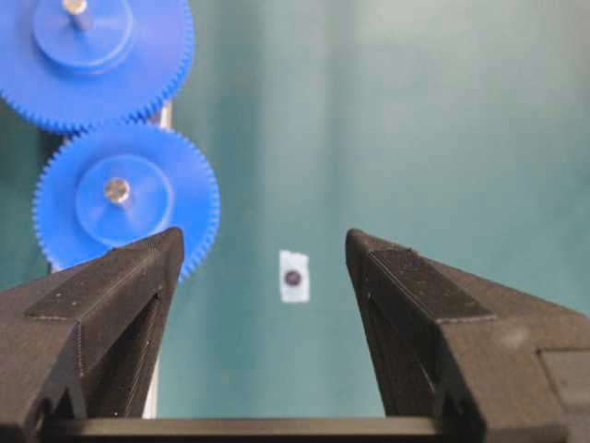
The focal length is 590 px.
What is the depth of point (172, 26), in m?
0.35
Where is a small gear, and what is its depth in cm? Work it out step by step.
Position in the image: (122, 184)
Endpoints: (36, 191), (219, 205)
Span in the image = sqrt((219 - 36)^2 + (205 - 191)^2) = 184 px
Physical span: about 10.0 cm
Distance = focal length * physical span / span in the image = 590 * 10.0 / 184 = 32.1 cm
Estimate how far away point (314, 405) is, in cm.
33.1
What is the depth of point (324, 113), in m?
0.40
